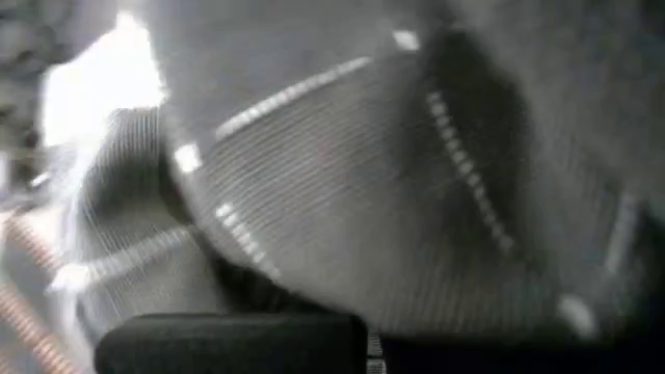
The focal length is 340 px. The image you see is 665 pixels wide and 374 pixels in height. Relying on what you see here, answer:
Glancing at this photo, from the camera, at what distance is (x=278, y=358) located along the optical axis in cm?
3.6

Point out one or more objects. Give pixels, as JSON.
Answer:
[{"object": "dark grey plaid towel", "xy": [353, 178]}]

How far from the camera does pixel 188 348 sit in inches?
1.44

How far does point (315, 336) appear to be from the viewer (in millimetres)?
36

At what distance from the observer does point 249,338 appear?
0.119ft
